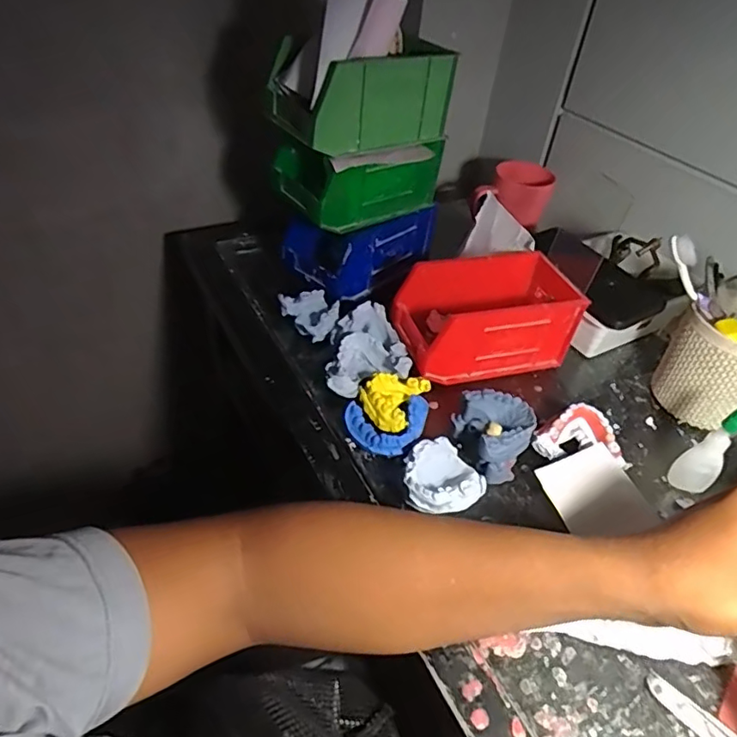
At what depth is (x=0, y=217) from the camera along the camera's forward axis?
0.673m

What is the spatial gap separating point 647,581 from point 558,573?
0.154ft

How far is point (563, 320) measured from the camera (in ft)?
1.764

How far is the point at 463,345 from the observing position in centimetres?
52.3

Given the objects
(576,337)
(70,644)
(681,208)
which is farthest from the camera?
(681,208)

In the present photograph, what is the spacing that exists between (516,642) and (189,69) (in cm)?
59.6

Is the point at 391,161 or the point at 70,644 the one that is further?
the point at 391,161

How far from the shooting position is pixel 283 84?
1.657ft

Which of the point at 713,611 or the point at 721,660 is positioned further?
the point at 721,660

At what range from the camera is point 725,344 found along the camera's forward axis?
0.471 metres

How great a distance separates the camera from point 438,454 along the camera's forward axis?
0.459 metres

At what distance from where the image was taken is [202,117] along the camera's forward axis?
2.107 ft

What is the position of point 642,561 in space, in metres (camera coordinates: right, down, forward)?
(0.155, 0.109, 0.309)

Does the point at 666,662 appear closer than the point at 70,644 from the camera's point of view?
No

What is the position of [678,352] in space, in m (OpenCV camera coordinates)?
(0.294, -0.015, 0.513)

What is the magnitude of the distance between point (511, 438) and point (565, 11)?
0.651 metres

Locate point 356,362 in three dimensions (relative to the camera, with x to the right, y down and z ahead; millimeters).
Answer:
(-11, -7, 547)

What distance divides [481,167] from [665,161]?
29.3 centimetres

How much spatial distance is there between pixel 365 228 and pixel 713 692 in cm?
49.3

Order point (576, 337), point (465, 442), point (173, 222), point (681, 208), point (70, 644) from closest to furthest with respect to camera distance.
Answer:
point (70, 644) < point (465, 442) < point (576, 337) < point (681, 208) < point (173, 222)

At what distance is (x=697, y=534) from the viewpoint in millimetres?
306

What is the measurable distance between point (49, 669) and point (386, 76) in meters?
0.493

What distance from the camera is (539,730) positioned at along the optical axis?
0.337m
